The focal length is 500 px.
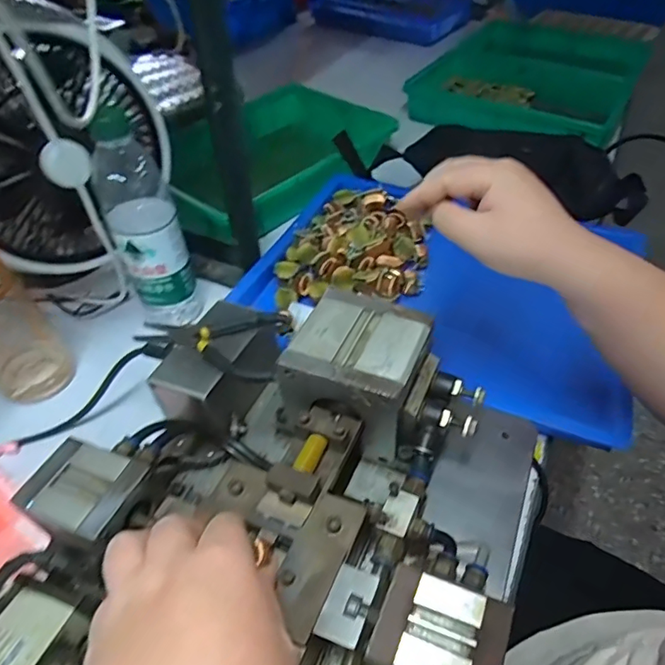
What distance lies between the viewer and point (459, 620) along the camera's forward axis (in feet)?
0.797

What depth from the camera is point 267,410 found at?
0.440 meters

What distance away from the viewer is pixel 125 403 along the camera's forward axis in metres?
0.526

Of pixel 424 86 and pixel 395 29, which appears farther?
pixel 395 29

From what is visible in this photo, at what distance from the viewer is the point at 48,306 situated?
1.982 feet

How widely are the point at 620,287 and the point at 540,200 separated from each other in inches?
3.19

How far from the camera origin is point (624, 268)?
1.085ft

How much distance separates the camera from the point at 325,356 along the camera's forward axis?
1.193ft

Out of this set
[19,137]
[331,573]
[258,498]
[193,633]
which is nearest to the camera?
[193,633]

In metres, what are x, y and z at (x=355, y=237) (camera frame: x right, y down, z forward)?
(0.031, -0.111, 0.621)

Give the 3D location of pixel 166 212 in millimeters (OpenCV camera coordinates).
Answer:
(-162, -116, 529)

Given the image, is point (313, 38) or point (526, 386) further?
point (313, 38)

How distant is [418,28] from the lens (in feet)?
3.995

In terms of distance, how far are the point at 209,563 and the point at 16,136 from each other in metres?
0.443

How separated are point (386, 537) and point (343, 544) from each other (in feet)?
0.109

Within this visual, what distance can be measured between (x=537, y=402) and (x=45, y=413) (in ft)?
1.752

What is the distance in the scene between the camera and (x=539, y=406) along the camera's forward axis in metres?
0.499

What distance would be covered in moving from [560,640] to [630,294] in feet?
1.030

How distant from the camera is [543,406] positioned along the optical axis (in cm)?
49.8

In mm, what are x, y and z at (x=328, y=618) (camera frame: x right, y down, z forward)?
(-2, 160, 269)

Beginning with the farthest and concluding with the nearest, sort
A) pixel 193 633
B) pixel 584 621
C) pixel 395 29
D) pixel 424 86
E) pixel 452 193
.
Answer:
1. pixel 395 29
2. pixel 424 86
3. pixel 584 621
4. pixel 452 193
5. pixel 193 633

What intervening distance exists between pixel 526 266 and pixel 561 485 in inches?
38.93

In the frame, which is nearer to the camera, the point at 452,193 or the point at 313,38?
the point at 452,193
